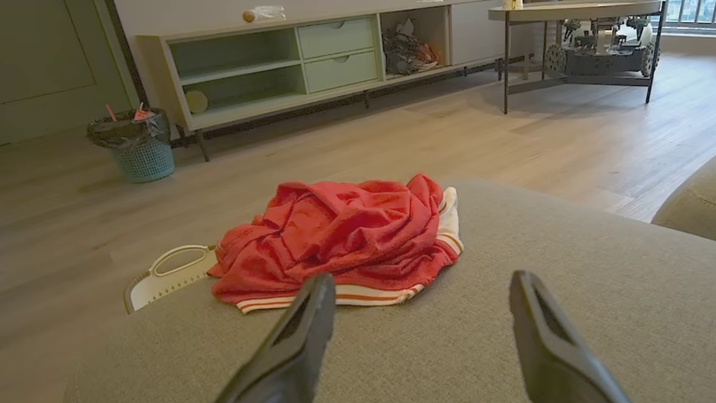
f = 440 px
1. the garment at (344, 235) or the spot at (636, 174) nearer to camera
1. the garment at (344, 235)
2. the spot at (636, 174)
1. the garment at (344, 235)
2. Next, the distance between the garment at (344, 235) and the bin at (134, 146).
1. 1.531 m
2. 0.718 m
1. 1.531 m
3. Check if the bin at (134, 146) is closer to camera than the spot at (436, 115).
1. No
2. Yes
2. Yes
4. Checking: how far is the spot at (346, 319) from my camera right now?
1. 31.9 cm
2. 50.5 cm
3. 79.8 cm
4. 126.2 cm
1. 31.9 cm
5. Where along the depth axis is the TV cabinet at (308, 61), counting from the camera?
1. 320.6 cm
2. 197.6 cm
2. 197.6 cm
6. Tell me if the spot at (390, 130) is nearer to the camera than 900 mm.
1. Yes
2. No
2. No
